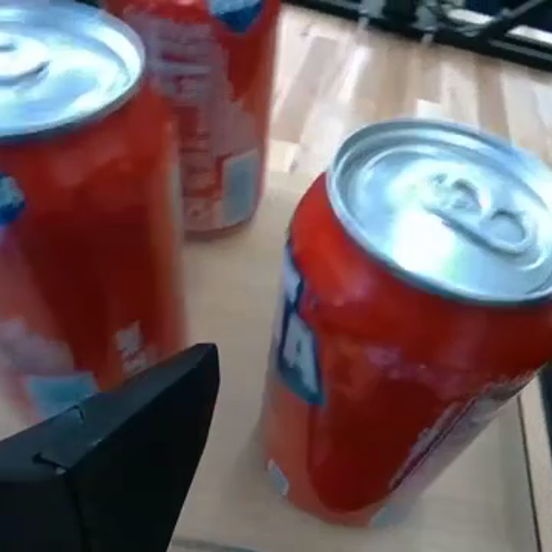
<question>What's the vertical misalignment between the gripper heading and the red can at 209,37, seen in the wrist cam?
A. 76 mm up
B. 76 mm down</question>
<answer>A</answer>
<question>remaining fingertip advance to the red can at 209,37?
A. 56 mm
B. 144 mm
C. 35 mm
D. 89 mm</question>
<answer>D</answer>
<question>In which direction and by how much should the end effector translate sideways to align with the red can at 209,37?
A. 57 mm to the right
B. 57 mm to the left</question>
<answer>B</answer>
